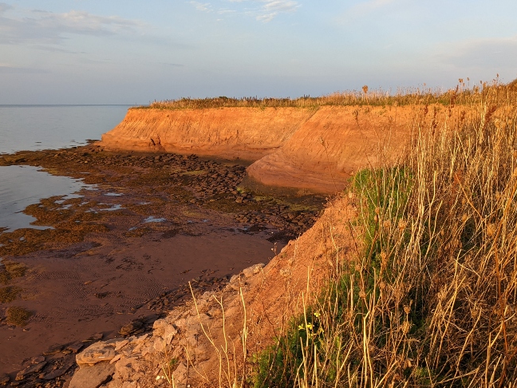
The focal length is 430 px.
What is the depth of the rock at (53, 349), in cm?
722.9
